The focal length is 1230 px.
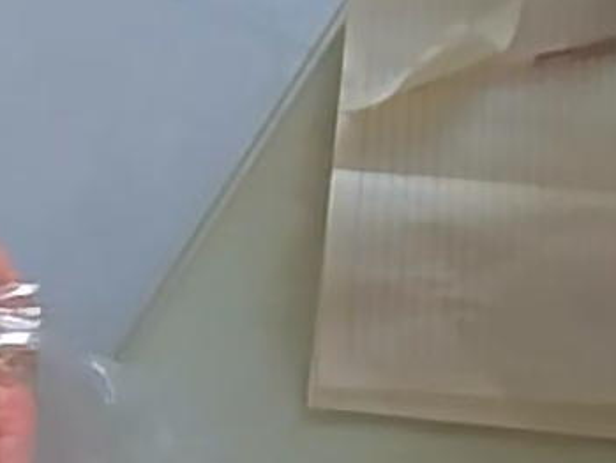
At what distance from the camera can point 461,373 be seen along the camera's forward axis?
25.12 inches

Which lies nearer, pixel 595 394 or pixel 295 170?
pixel 595 394

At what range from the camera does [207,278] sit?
684 mm

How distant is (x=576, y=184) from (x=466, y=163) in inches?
2.38

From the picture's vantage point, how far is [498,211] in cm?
65.7

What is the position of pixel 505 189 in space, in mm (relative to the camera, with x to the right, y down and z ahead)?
(107, -23, 664)

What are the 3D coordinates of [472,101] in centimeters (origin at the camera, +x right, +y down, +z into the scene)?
(9.3, -7.3, 68.9)

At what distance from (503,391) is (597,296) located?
69mm

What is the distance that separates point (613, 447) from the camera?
0.629m

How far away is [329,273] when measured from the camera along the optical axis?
646 millimetres

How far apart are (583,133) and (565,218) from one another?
2.42 inches

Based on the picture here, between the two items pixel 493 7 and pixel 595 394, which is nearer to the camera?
pixel 595 394

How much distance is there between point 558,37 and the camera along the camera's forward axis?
0.697 metres

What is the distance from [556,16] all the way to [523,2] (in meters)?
0.021

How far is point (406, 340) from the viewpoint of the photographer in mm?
642

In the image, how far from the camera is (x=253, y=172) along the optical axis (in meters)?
0.697

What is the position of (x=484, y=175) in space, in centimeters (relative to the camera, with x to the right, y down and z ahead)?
(9.7, -3.1, 67.2)

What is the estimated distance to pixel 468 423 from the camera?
0.636 meters

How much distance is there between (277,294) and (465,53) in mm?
167

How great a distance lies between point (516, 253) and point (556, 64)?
12.5cm
